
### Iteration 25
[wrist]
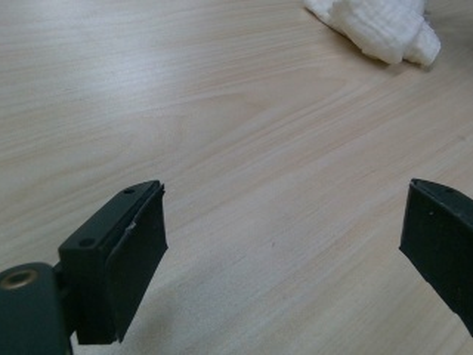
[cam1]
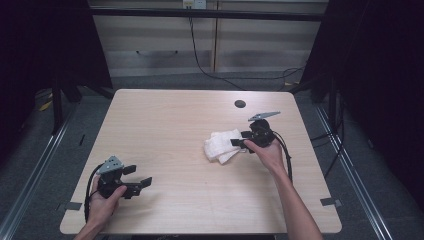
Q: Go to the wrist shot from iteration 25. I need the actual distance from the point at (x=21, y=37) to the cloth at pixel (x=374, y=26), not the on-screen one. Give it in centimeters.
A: Approx. 25.8 centimeters.

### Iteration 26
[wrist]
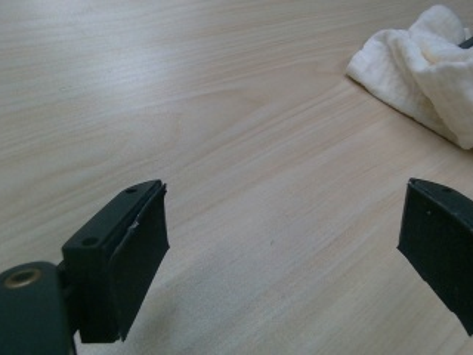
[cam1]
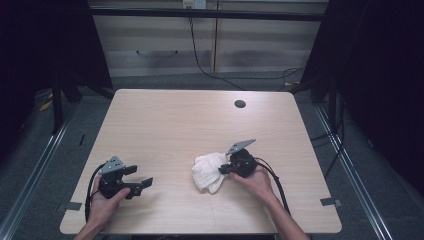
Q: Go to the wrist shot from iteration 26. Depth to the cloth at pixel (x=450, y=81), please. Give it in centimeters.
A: Approx. 19.5 centimeters.
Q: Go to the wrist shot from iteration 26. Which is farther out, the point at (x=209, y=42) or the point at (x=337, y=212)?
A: The point at (x=209, y=42).
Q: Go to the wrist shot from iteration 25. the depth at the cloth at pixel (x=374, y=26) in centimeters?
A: Approx. 25.4 centimeters.
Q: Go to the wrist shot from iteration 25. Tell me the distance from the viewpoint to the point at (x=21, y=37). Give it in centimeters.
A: Approx. 21.7 centimeters.
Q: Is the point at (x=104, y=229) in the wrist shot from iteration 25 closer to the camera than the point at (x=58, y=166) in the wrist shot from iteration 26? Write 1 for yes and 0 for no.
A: 1
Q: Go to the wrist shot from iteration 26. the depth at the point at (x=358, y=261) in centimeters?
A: Approx. 15.1 centimeters.
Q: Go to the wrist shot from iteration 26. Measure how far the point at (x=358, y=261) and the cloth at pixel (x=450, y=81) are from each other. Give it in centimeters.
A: Approx. 13.4 centimeters.
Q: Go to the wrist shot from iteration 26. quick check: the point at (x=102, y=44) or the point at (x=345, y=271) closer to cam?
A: The point at (x=345, y=271).
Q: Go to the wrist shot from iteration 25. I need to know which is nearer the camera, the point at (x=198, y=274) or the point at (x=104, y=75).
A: The point at (x=198, y=274).
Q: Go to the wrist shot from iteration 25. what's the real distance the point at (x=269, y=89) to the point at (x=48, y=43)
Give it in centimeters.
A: Approx. 15.1 centimeters.
